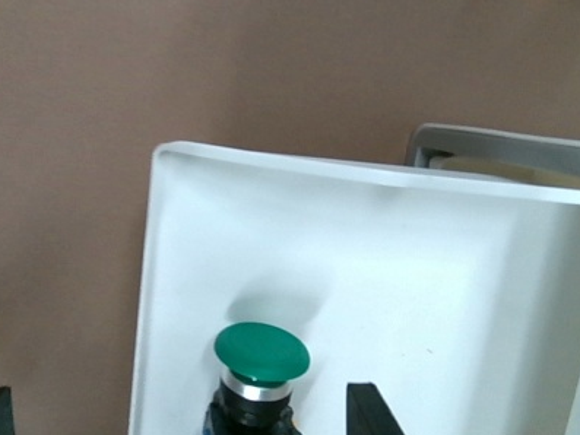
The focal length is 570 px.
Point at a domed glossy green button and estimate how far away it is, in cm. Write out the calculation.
Location: (263, 353)
Opposite edges: (216, 353), (308, 353)
Size in the image = 308 - 216 = 92 px
Physical size ≈ 3.7 cm
Depth = focal length * physical size / size in the image = 570 * 3.7 / 92 = 22.9 cm
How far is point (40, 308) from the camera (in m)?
0.315
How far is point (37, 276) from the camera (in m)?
0.311
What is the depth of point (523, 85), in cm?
32.3
